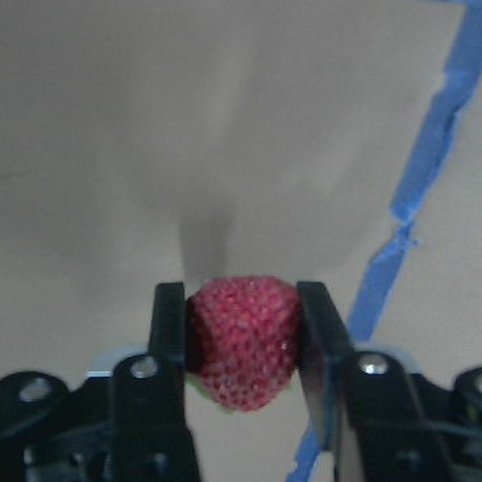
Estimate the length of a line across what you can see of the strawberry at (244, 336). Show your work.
Actual size ≈ 3.0 cm
Endpoints: (244, 277), (244, 410)
Size in the image = 410 − 277 = 133 px
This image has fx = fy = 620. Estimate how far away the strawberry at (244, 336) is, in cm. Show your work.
Depth = focal length × actual size ÷ size in the image = 620 × 3.0 ÷ 133 = 14.0 cm
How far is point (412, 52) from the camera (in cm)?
13.9
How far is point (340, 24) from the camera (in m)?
0.134
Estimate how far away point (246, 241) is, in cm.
16.4
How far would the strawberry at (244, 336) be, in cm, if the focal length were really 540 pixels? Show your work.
Depth = focal length × actual size ÷ size in the image = 540 × 3.0 ÷ 133 = 12.2 cm
